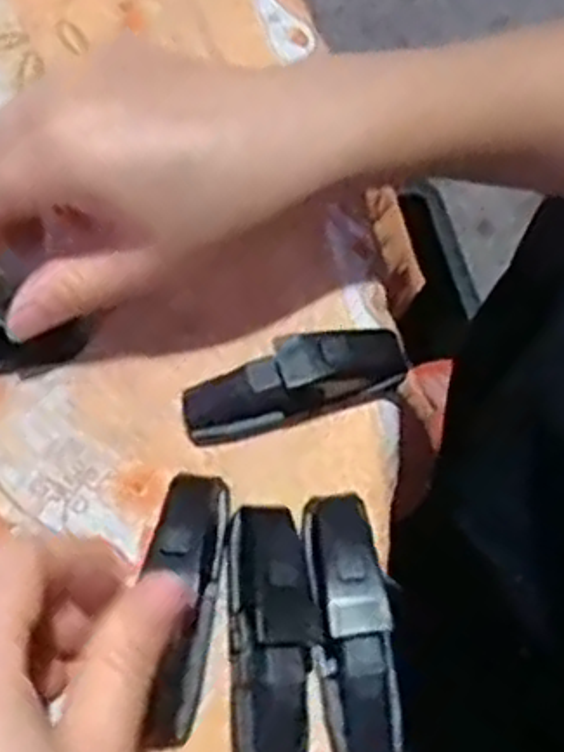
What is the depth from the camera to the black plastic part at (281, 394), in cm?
31.9
